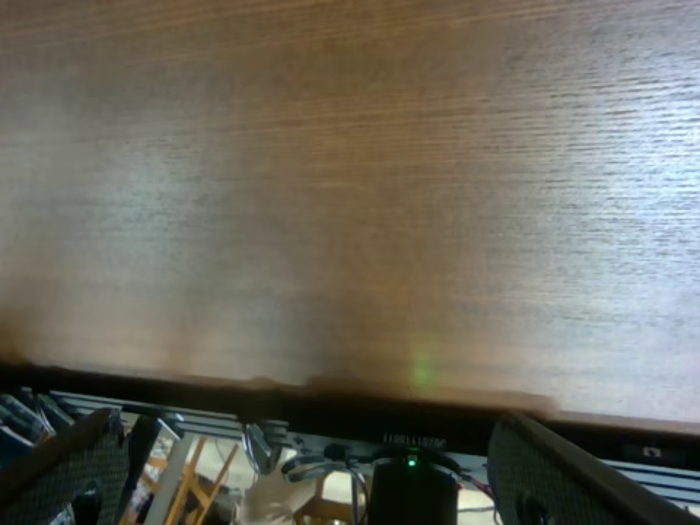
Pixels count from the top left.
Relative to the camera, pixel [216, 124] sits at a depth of 0.202 meters.
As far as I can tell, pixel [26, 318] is 0.378 meters from the camera.
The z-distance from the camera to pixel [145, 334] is 0.357 meters.
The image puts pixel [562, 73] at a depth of 0.164 meters.
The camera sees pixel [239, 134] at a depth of 0.204 meters.
